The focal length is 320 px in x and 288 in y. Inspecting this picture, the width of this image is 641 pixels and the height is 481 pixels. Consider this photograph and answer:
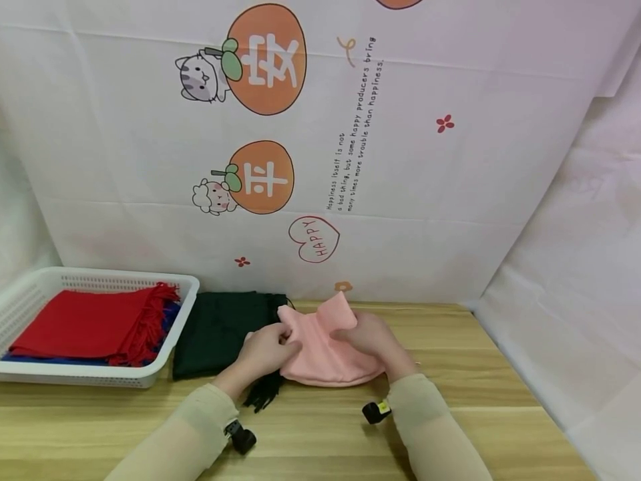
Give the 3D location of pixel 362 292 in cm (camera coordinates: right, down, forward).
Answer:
(10.5, 14.6, 81.1)

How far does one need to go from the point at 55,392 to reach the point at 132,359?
13.3 centimetres

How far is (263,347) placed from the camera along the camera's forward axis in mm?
531

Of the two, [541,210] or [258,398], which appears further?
[541,210]

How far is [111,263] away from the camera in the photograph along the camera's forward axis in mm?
688

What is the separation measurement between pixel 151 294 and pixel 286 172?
37.5 centimetres

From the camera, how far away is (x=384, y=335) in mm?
549

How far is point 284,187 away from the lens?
610 mm

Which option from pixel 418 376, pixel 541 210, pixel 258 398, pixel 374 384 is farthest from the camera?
pixel 541 210

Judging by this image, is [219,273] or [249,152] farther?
[219,273]

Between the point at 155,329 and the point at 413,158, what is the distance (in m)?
0.58

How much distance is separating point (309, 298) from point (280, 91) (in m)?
0.54

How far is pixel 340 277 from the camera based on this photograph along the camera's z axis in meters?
0.77

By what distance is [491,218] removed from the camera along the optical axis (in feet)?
2.32

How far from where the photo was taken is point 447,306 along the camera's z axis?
86.0cm

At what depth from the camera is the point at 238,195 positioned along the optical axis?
1.995 feet

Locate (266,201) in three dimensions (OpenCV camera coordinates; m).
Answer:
(-0.108, -0.087, 0.627)

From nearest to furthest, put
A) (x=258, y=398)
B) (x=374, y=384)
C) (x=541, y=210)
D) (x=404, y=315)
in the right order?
(x=258, y=398) < (x=374, y=384) < (x=541, y=210) < (x=404, y=315)

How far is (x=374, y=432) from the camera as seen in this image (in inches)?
21.09

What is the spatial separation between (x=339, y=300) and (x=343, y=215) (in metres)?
0.20

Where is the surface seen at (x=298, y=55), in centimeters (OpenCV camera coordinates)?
(-3.4, -31.5, 48.6)

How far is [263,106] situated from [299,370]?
518 millimetres

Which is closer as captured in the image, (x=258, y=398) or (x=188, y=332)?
(x=258, y=398)
